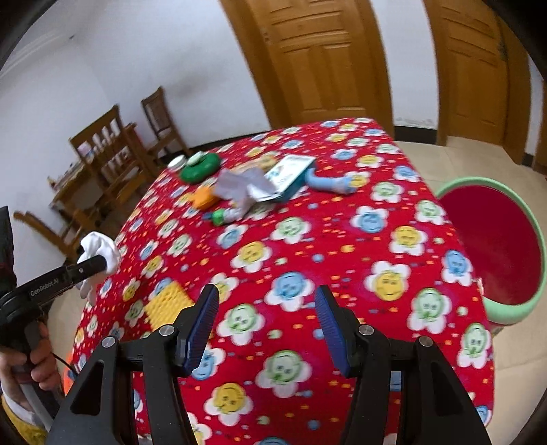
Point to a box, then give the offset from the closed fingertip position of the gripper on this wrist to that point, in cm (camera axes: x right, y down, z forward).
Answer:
[291,171], offset (2.9, -12.0, 14.3)

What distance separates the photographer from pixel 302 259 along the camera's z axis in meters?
0.199

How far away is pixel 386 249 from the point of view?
0.174 m

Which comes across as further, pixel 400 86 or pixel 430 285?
pixel 400 86

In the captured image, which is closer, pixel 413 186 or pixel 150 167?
pixel 413 186

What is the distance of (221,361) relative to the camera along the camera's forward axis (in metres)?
0.152

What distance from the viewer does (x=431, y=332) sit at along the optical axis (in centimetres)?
11.1

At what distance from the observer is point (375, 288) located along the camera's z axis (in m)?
0.155

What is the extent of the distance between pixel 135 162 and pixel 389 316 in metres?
1.562

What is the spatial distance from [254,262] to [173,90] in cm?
210.3

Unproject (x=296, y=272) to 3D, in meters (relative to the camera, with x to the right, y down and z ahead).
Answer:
(0.025, 0.035, 0.191)

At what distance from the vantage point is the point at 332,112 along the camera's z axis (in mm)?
1472

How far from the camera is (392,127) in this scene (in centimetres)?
118.8

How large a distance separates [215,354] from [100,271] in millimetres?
157

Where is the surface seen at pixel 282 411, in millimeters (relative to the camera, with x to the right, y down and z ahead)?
(10, 127, 112)

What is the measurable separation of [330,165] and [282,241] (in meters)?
0.150

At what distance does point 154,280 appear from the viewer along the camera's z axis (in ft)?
0.816

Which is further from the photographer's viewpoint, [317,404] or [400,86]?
[400,86]
